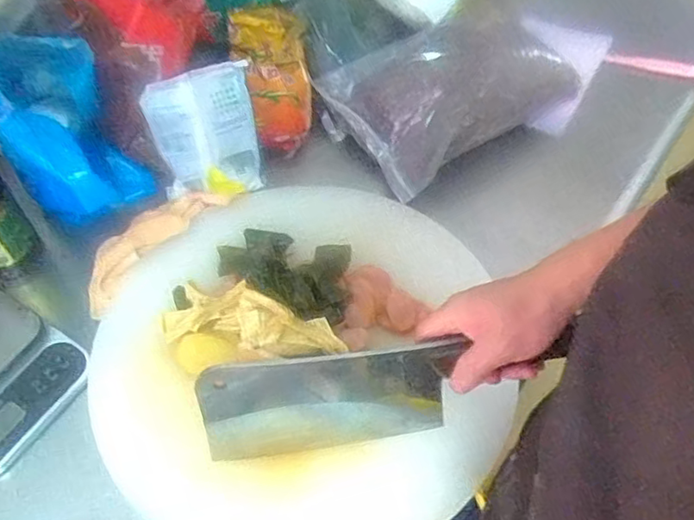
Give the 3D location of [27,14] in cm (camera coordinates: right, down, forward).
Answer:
(-34.2, -26.3, 65.8)

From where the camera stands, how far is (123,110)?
2.271 feet

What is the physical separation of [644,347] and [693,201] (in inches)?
2.96

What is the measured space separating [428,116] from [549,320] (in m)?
0.368

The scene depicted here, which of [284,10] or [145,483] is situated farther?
[284,10]

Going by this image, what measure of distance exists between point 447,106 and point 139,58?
0.354m

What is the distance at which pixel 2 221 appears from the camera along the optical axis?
61.4 cm

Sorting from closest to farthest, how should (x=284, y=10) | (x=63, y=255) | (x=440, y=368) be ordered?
(x=440, y=368), (x=63, y=255), (x=284, y=10)

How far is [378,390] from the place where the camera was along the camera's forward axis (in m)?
0.521

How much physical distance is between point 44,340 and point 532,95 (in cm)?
63.8

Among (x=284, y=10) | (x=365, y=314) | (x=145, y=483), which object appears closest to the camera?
(x=145, y=483)

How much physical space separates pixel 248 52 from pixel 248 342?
385 mm

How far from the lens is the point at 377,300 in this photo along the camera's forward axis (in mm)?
636

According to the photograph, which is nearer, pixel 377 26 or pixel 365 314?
pixel 365 314

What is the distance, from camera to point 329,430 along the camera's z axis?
54.3 cm

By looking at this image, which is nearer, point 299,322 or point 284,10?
point 299,322

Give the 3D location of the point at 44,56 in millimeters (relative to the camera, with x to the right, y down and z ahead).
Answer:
(-310, -209, 632)

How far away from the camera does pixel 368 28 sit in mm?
848

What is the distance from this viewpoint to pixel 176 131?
2.271 feet

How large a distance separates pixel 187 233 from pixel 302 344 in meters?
0.200

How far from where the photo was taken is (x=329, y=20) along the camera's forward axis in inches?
32.77

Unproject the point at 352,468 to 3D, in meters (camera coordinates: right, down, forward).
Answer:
(0.005, 0.192, 0.567)

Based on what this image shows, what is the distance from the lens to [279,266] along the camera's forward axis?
63.6 centimetres
